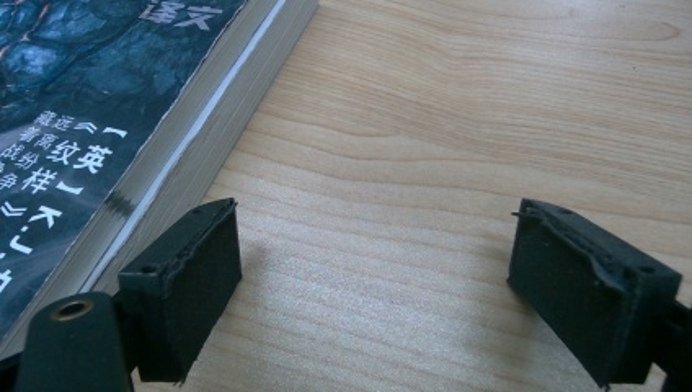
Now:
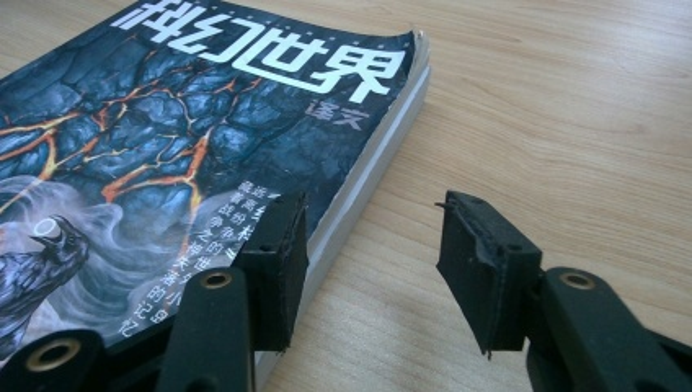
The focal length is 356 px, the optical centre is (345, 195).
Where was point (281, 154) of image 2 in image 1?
[100, 72]
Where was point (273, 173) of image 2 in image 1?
[86, 98]
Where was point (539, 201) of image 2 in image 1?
[455, 106]
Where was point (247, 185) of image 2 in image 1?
[47, 116]
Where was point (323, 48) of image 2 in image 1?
out of view
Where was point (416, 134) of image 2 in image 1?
[309, 43]
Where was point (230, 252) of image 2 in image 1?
[7, 205]
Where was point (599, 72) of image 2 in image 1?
out of view
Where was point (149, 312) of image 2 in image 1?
out of view
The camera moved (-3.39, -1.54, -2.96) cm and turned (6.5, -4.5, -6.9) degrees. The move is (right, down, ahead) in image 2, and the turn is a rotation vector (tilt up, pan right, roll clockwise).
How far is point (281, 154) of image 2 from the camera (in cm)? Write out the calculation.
Match in image 1: (100, 72)
Lens distortion: small
Corrected for the turn = (100, 72) rotated by (-6.5, 4.5, 6.9) degrees = (159, 96)
Disparity in x = 159 - 281 = -122 px
Pixels from centre = 159 - 345 = -186 px
Depth = (focal length * move right - pixels from centre * move ahead) / disparity = (356 * (-3.39) - (-186) * (-2.96)) / (-122) = (-1206.84 - 550.56) / (-122) = -1757.4 / (-122) = 14.4 cm
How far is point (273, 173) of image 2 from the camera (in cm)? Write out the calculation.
Match in image 1: (86, 98)
Lens distortion: small
Corrected for the turn = (86, 98) rotated by (-6.5, 4.5, 6.9) degrees = (143, 118)
Disparity in x = 143 - 273 = -130 px
Pixels from centre = 143 - 345 = -202 px
Depth = (focal length * move right - pixels from centre * move ahead) / disparity = (356 * (-3.39) - (-202) * (-2.96)) / (-130) = (-1206.84 - 597.92) / (-130) = -1804.76 / (-130) = 13.9 cm
